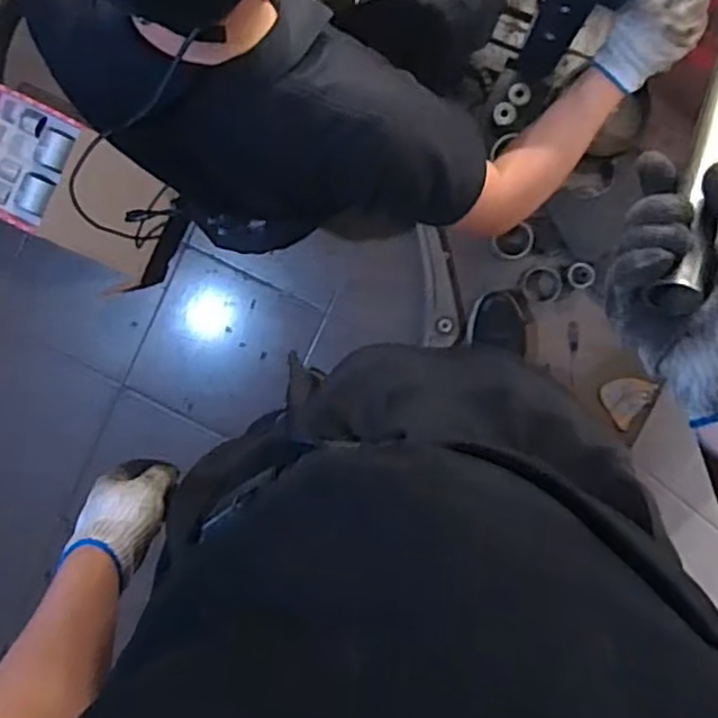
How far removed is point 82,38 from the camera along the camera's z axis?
641 mm

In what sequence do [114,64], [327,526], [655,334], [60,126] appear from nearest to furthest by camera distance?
[327,526]
[655,334]
[114,64]
[60,126]

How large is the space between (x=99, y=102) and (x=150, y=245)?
0.629m

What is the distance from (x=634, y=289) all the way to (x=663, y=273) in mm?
20

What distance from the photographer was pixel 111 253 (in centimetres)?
130.6

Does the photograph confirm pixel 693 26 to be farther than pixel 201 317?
No

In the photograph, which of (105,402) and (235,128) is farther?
(105,402)

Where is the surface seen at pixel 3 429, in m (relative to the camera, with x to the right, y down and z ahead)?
(-0.759, 0.149, 1.471)

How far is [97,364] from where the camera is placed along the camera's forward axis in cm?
141.0

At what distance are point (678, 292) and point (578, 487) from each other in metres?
0.129

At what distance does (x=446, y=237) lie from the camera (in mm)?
1277

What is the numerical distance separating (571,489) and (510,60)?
104.2 cm

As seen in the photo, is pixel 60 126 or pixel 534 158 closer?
pixel 534 158

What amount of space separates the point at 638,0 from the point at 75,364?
3.863 ft

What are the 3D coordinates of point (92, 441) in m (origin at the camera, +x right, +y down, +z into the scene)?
(-0.551, 0.167, 1.436)

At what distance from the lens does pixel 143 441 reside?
1.413 metres

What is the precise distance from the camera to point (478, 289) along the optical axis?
1285 millimetres

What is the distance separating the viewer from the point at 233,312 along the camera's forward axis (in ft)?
4.482

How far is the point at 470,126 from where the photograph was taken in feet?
2.555

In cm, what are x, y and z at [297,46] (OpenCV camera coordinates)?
(-5.7, -28.9, 62.8)

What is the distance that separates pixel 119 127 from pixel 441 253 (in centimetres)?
70.3

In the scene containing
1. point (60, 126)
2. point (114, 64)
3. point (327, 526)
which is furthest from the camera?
point (60, 126)

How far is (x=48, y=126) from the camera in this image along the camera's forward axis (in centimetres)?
127.0
